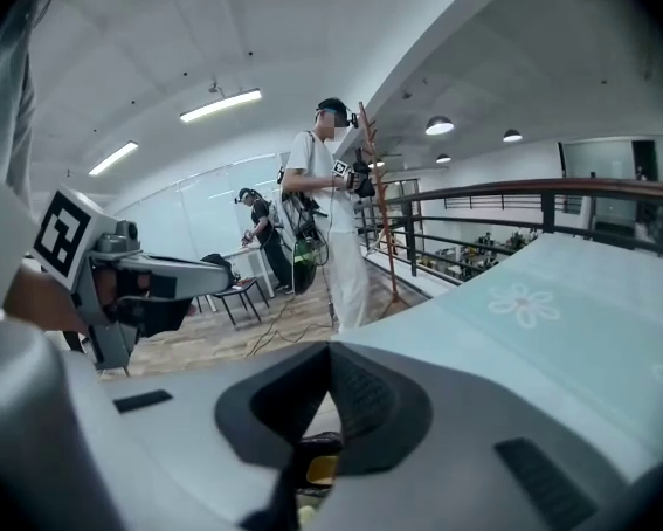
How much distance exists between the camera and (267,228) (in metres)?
2.21

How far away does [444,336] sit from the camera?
0.24 m

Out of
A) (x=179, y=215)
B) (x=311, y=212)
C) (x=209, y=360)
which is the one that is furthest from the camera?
(x=179, y=215)

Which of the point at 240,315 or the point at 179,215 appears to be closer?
the point at 240,315

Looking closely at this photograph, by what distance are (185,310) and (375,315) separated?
1560 mm

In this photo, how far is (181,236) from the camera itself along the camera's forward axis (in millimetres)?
2855

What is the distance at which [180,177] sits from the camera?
2628 mm

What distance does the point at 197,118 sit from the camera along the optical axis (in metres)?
2.20

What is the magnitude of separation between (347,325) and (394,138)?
20.527 feet

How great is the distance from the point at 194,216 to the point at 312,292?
2838 mm

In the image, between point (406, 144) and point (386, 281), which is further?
point (406, 144)

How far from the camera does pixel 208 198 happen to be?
2891mm

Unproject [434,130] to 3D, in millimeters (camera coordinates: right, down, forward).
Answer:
(1914, -2462, 2469)

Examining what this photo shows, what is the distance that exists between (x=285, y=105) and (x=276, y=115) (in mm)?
275

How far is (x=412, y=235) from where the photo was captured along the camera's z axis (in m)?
1.76

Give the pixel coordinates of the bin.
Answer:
[319,440]

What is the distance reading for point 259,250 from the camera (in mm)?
2178

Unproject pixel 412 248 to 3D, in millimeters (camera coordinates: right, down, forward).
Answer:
(872, -178, 1808)
